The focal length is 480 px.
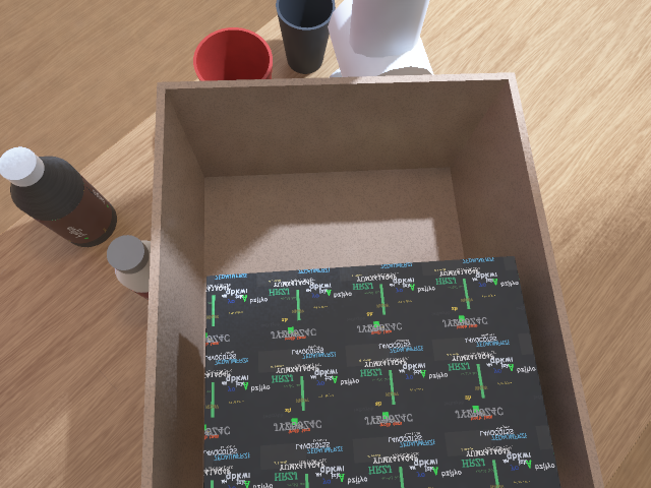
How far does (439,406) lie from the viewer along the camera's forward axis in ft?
1.07

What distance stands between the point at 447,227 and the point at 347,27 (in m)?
0.24

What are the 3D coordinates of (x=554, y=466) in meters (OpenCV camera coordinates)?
(0.150, 0.145, 0.313)

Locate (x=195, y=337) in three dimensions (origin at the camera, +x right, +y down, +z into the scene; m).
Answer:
(-0.124, 0.089, 0.456)

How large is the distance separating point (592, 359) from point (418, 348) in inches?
11.19

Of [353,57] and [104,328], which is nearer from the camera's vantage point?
[353,57]

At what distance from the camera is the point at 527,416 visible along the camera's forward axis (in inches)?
12.70

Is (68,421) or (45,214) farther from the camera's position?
(68,421)

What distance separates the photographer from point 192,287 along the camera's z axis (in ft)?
1.49

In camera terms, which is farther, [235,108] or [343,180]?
[343,180]

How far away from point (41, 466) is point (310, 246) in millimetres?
337

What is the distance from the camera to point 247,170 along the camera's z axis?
0.54m

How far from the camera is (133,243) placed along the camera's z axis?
392 millimetres

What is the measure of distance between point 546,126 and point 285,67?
0.33m

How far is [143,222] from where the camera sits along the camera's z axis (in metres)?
0.53

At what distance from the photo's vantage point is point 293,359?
33.5 centimetres

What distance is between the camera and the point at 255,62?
0.51m
